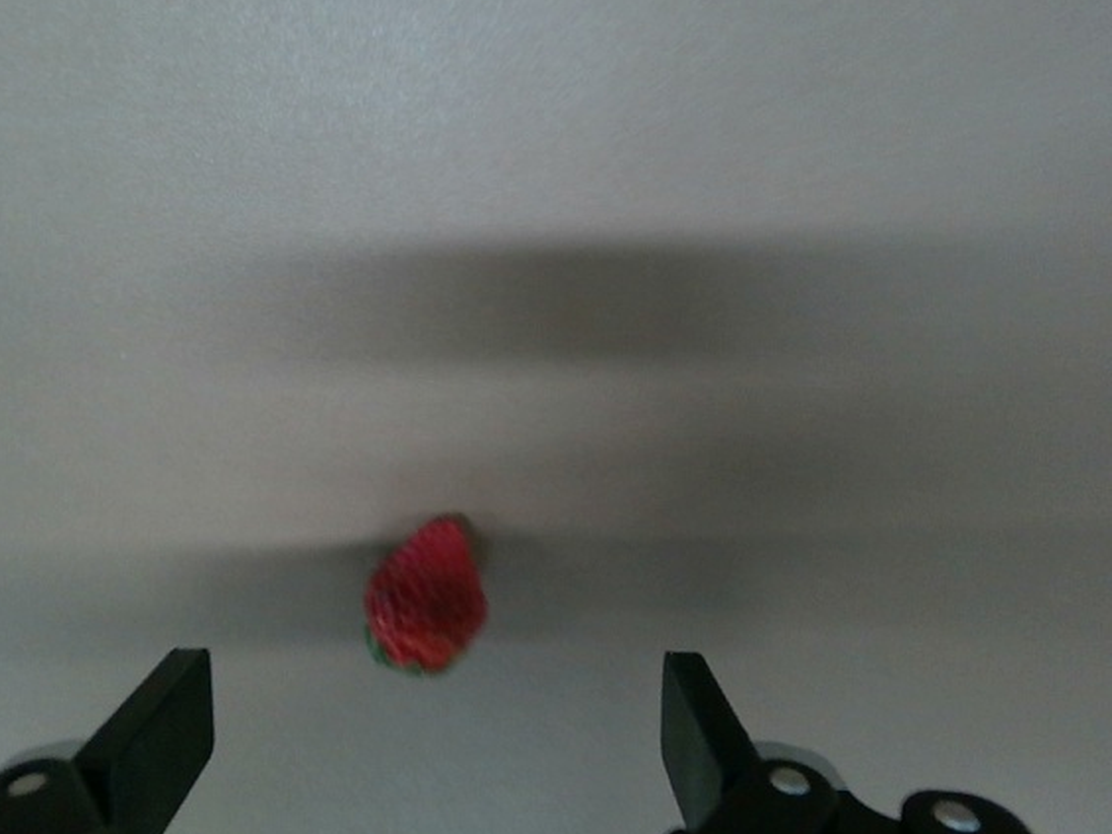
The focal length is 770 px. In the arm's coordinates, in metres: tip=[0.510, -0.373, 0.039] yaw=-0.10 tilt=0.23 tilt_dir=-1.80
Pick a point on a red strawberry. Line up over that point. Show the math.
Red strawberry: pixel (426, 598)
Where the gripper would land: (448, 595)
Offset right in the picture: about -0.006 m
Offset up in the picture: about -0.001 m
Picture right, in the arm's axes = (cos(yaw), sin(yaw)) = (cos(-0.10), sin(-0.10)) = (0.995, -0.100)
Picture up, in the arm's axes = (-sin(yaw), cos(yaw)) = (0.100, 0.995)
Move = offset right * picture right + offset up * picture up = -0.006 * (0.995, -0.100) + (-0.001) * (0.100, 0.995) = (-0.006, 0.000) m
Goal = tip + move = (0.510, -0.373) + (-0.006, 0.000) = (0.504, -0.373) m
Length of the move = sqrt((-0.006)^2 + 0.000^2) = 0.006 m
Lined up to begin with (within 0.02 m)? 0.006 < 0.02, so yes
